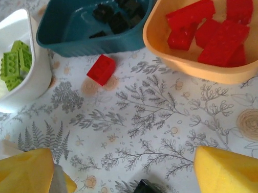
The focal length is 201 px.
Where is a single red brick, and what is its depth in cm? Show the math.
Location: (102, 69)
Opposite edges: (95, 81), (110, 58)
Size in pixels = sqrt((110 - 95)**2 + (81 - 58)**2) = 27 px
Physical size ~ 4.8 cm
Distance = focal length * physical size / size in pixels = 201 * 4.8 / 27 = 35.7 cm
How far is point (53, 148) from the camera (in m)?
0.350
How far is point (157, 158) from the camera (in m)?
0.270
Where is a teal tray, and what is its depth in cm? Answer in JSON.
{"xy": [89, 41], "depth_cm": 32.8}
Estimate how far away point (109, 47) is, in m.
0.347
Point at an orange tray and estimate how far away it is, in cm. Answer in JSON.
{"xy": [202, 68], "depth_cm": 22.7}
